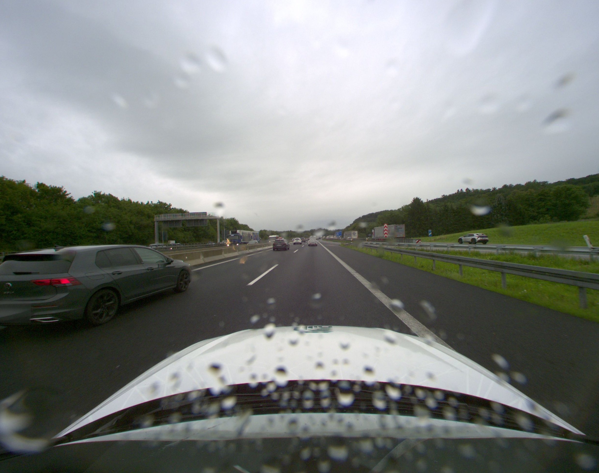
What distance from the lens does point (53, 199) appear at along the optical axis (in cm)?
4712

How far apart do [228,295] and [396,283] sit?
17.2ft

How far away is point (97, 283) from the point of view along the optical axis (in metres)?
4.40

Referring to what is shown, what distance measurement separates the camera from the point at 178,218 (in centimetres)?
6121

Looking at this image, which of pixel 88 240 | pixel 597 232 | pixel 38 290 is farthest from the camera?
pixel 88 240

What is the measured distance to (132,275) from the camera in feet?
17.1

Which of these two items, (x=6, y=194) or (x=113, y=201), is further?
(x=113, y=201)

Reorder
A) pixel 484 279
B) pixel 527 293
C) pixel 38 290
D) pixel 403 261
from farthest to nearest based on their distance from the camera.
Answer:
pixel 403 261
pixel 484 279
pixel 527 293
pixel 38 290

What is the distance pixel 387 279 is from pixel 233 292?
5.35m

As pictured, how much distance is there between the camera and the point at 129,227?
5636 centimetres

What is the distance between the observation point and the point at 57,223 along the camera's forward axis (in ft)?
137

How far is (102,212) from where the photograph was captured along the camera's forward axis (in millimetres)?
52187

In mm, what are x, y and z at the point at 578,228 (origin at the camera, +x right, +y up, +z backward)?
(35025, 991, -27953)

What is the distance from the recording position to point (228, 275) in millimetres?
10228

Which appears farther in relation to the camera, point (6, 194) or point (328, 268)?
point (6, 194)

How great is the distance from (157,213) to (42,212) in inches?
1339

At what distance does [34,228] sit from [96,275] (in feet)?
166

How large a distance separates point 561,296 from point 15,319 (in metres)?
9.87

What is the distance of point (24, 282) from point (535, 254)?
675 inches

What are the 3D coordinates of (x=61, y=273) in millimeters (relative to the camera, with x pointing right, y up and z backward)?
(-3736, -580, -3897)

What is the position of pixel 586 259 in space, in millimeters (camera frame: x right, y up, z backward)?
(11876, -922, -9206)

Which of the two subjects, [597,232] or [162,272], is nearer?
[162,272]

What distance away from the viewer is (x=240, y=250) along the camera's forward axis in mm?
23388
